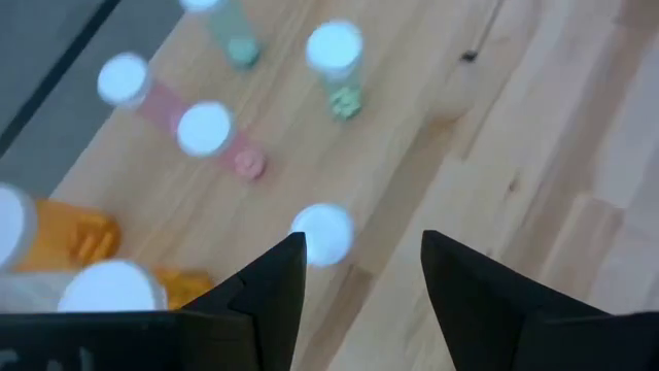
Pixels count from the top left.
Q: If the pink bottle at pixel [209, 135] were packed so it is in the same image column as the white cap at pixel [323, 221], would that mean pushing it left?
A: no
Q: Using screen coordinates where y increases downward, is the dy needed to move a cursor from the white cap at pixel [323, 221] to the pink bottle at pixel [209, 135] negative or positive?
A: negative
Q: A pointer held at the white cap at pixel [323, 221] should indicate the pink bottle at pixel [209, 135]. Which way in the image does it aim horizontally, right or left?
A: left
